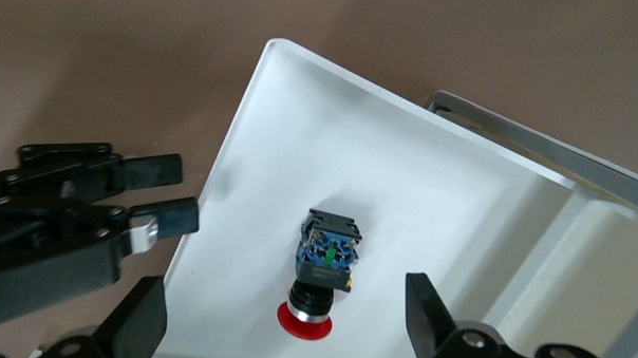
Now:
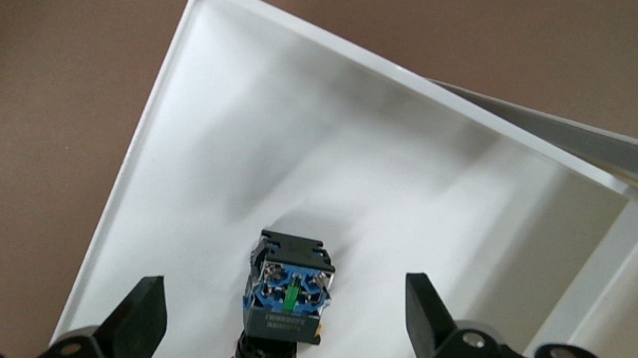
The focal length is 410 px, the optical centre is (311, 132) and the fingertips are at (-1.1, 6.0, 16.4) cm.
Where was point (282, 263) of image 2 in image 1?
[324, 231]
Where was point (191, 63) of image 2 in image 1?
[264, 91]
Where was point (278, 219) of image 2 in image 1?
[322, 201]
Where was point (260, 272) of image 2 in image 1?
[308, 237]
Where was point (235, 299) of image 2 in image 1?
[289, 257]
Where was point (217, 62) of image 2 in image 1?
[281, 90]
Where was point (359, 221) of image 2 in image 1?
[383, 204]
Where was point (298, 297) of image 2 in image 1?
[335, 256]
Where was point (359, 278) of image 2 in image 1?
[381, 245]
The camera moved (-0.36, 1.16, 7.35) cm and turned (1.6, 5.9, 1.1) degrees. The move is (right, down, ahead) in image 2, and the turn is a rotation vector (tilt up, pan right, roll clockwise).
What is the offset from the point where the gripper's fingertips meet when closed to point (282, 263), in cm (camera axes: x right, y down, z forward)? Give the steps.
Match in image 1: (324, 231)
Lens distortion: small
Without the rotation = (324, 231) rotated by (-1.6, -5.9, -1.1) degrees = (284, 244)
Parallax in y = 244 - 263 = -19 px
Pixels from centre = 244 - 132 = 112 px
Depth = (focal length * move down - pixels from centre * move ahead) / parallax = (410 * 1.16 - 112 * 7.35) / (-19) = (475.6 - 823.2) / (-19) = -347.6 / (-19) = 18.3 cm
Right of the camera = (x - centre x) * depth / focal length = (282 - 311) * 18.3 / 410 = -1.3 cm
Down from the camera = (y - centre y) * depth / focal length = (263 - 132) * 18.3 / 410 = 5.8 cm
From the fingertips = (right, down, depth) - fingertips = (-1.3, 5.8, 18.3) - (-1.1, 6.0, 16.4) = (-0.2, -0.2, 1.9) cm
Would closing now pinch that exact spot? no
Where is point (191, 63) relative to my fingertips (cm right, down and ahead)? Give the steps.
Match in image 1: (264, 91)
Lens distortion: small
Without the rotation = (264, 91) rotated by (-1.6, -5.9, -1.1) degrees = (220, 103)
Parallax in y = 103 - 63 = 40 px
Pixels from centre = 103 - 132 = -29 px
Depth = (focal length * move down - pixels from centre * move ahead) / parallax = (410 * 1.16 - (-29) * 7.35) / 40 = (475.6 - (-213.15)) / 40 = 688.75 / 40 = 17.2 cm
Right of the camera = (x - centre x) * depth / focal length = (191 - 311) * 17.2 / 410 = -5.0 cm
Down from the camera = (y - centre y) * depth / focal length = (63 - 132) * 17.2 / 410 = -2.9 cm
From the fingertips = (right, down, depth) - fingertips = (-5.0, -2.9, 17.2) - (-1.1, 6.0, 16.4) = (-3.9, -8.9, 0.8) cm
Would closing now pinch that exact spot? no
